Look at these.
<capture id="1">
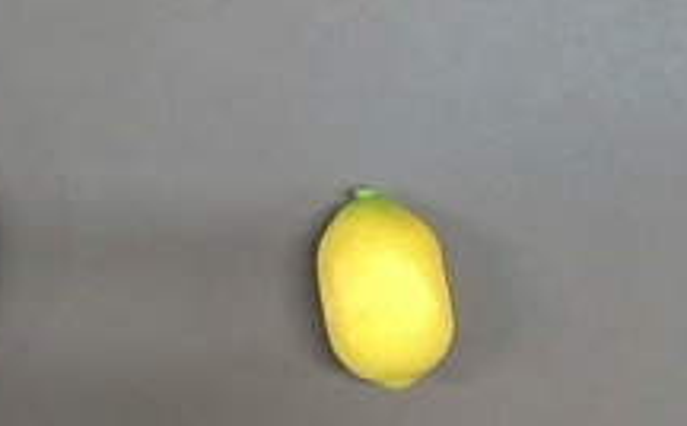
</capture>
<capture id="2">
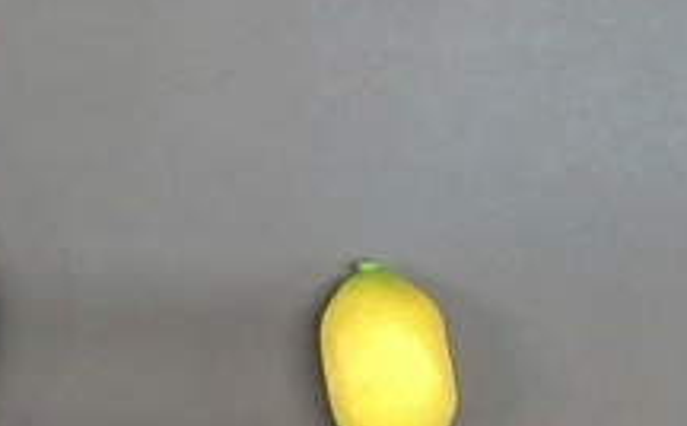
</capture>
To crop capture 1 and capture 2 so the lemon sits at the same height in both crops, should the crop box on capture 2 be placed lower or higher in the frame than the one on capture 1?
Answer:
lower
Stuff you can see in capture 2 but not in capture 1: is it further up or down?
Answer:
up
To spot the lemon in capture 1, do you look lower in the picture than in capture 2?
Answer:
no
